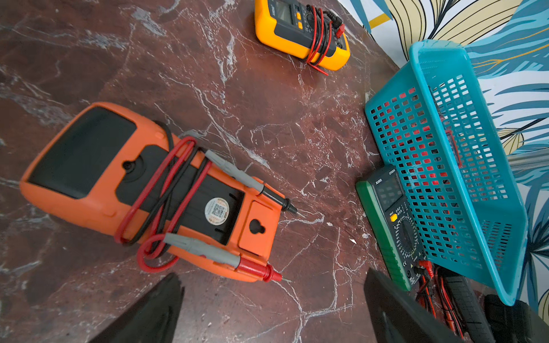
Where would the orange multimeter at (88,175) land, top or bottom, once the image is given a quarter-turn counterclockwise?
Bottom.
If the green-edged multimeter at (382,195) is tapped gently on its left side as the camera sees it, so it shifts a bit, are the orange multimeter at (88,175) and the green-edged multimeter at (382,195) closer together or further apart afterwards?
Further apart.
Does reaching the green-edged multimeter at (382,195) with the camera take a longer move than reaching the orange multimeter at (88,175)?
Yes.
Of the statements the orange multimeter at (88,175) is nearer or the green-edged multimeter at (382,195) is nearer, regarding closeness to the lens, which one is an error?
The green-edged multimeter is nearer.
After a quarter turn to the left, which edge would the green-edged multimeter at (382,195) be closer to, the bottom or top?
Top.
